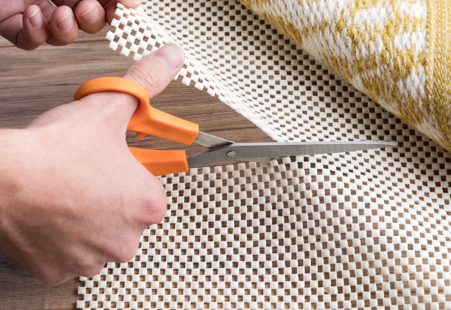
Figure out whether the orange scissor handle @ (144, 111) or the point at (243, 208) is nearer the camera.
The orange scissor handle @ (144, 111), it seems.
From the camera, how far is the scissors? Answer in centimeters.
Depth: 35.6 cm.
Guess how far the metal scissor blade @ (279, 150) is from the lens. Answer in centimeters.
Looks like 36.1 cm.
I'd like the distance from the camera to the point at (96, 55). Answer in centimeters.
The depth is 44.8 cm.
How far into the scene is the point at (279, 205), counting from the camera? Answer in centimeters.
Maybe 38.2 cm.
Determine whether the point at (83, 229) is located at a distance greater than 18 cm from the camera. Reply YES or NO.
YES
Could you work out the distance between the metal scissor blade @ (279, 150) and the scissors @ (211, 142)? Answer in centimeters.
It's about 4.5 cm.
